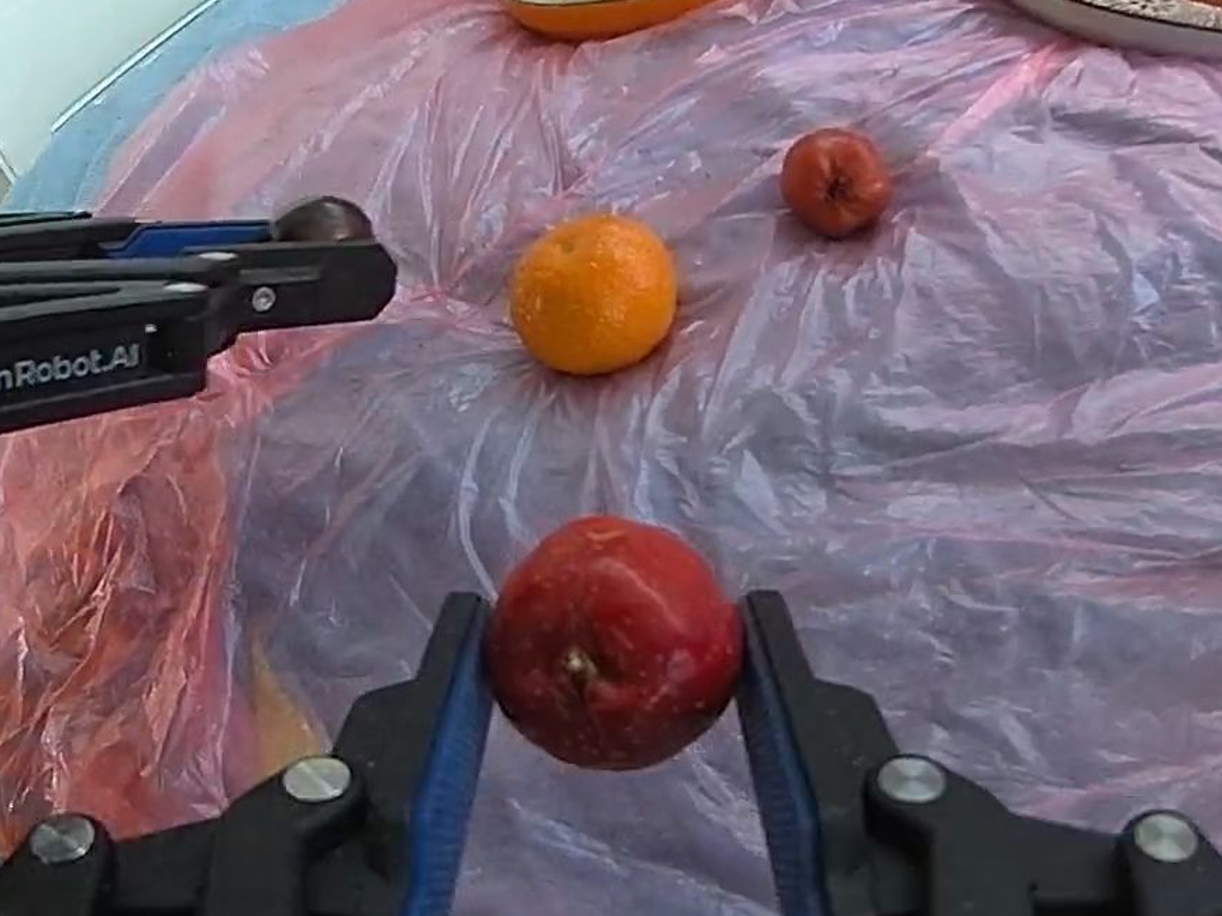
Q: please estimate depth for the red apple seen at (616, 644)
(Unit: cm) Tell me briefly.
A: Roughly 9.9 cm.
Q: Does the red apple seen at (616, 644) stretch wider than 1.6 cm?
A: Yes
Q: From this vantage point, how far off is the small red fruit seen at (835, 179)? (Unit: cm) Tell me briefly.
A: Depth: 23.3 cm.
